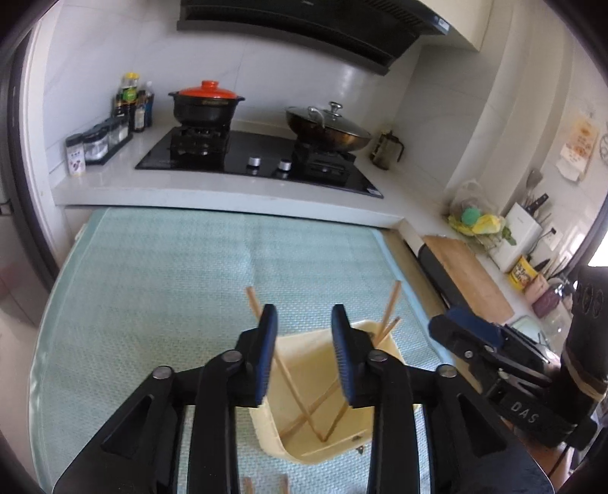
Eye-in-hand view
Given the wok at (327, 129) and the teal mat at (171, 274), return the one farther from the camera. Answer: Seen from the camera, of the wok at (327, 129) and the teal mat at (171, 274) the further one is the wok.
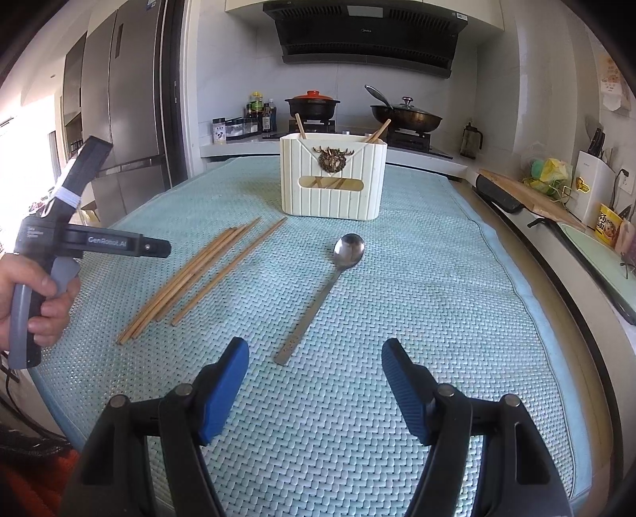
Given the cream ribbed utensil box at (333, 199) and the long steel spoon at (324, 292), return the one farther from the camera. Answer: Seen from the camera, of the cream ribbed utensil box at (333, 199) and the long steel spoon at (324, 292) the further one is the cream ribbed utensil box.
